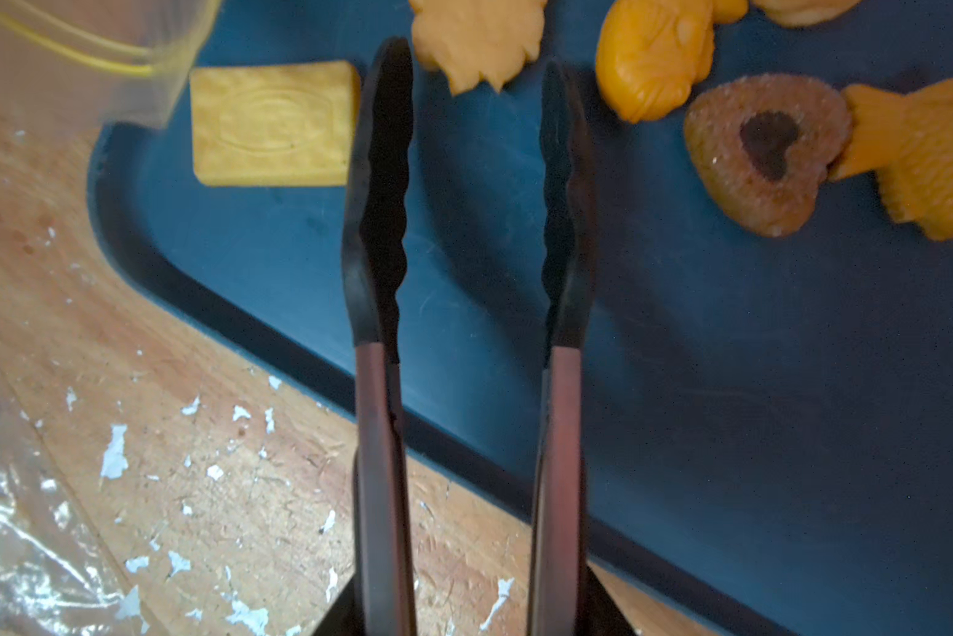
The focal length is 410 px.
Q1. Which of the sugary brown heart located at <765, 151> or the ridged fish located at <944, 178> does not have the other one to its left, from the camera's view?
[a] the ridged fish
[b] the sugary brown heart
A1. b

Q2. Where should a robot be, left or right of the plump orange fish located at <653, 53>, to push it away from the side edge of the picture it's nearest?
[a] left
[b] right
A2. b

Q3. If the picture were rotated 90 degrees clockwise, would the plain yellow square located at <274, 123> appear above or below the ridged fish located at <944, 178>?
[a] above
[b] below
A3. a

Q4. If a scanner read this picture from top to bottom, which of the sugary brown heart located at <765, 151> or the plump orange fish located at <653, 53> would get scanned last?
[a] the sugary brown heart
[b] the plump orange fish
A4. a

Q5. Knock the plain yellow square located at <274, 123> into the sugary brown heart located at <765, 151>: which way does the sugary brown heart located at <765, 151> go on camera, left or right?
[a] right
[b] left
A5. a

Q6. After mirroring the image left-to-right, is the plump orange fish located at <653, 53> on the right or left side?
[a] left
[b] right
A6. a

